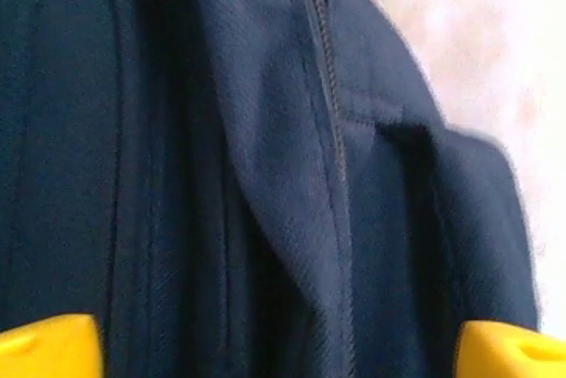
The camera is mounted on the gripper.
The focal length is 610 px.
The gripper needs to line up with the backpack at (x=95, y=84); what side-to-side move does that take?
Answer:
For the backpack at (x=95, y=84): 39 mm left.
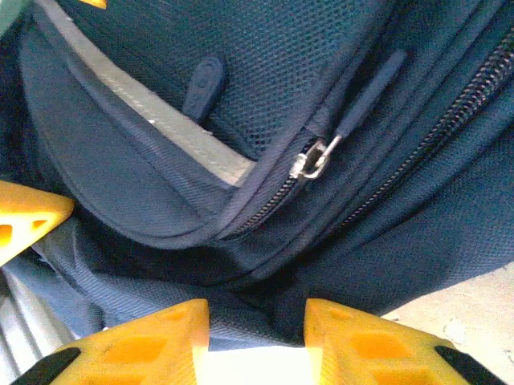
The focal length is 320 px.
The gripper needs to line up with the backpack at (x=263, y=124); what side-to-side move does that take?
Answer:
For the backpack at (x=263, y=124): 1 mm right.
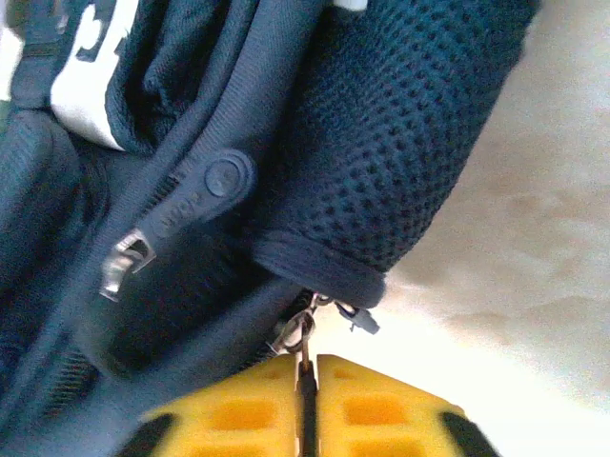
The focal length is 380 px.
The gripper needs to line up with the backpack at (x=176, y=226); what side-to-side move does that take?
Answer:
For the backpack at (x=176, y=226): 30 mm left.
